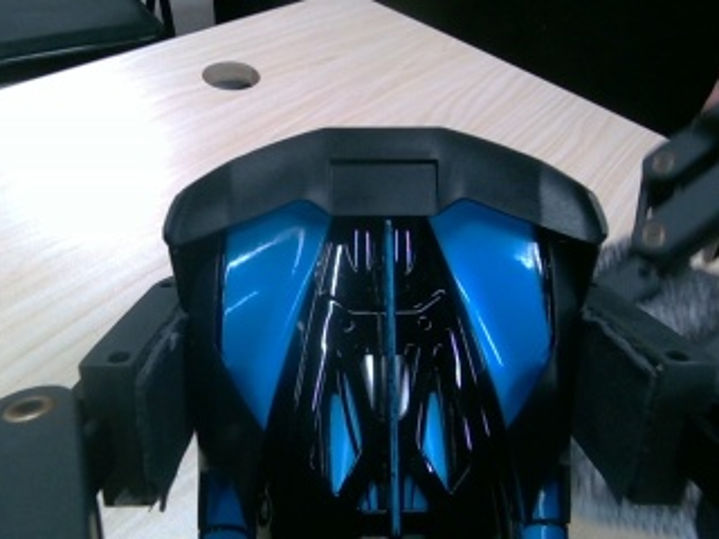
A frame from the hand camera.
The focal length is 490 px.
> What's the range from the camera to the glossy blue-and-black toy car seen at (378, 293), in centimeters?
7.7 centimeters
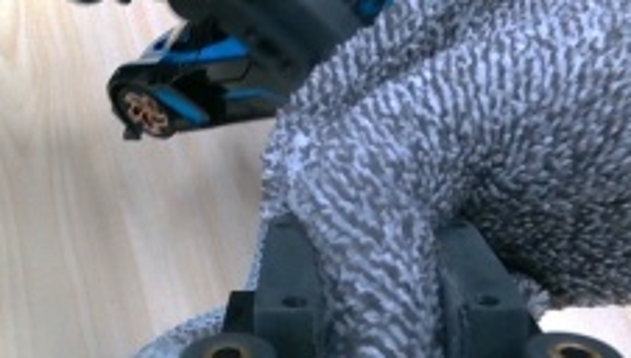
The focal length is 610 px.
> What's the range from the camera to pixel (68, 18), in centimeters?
34.8 centimeters
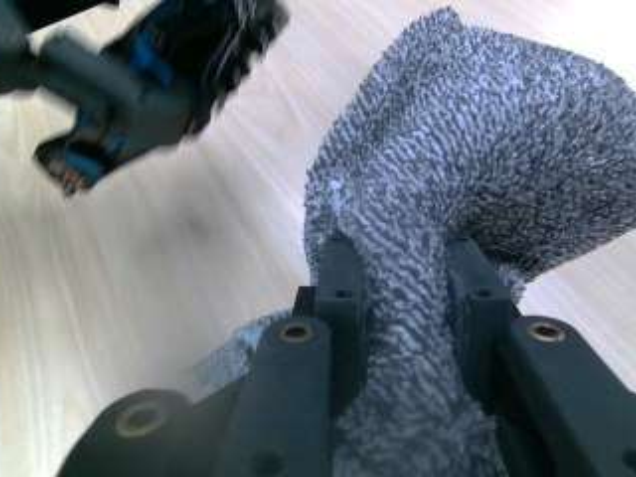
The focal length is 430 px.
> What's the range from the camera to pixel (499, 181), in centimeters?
9.1 centimeters
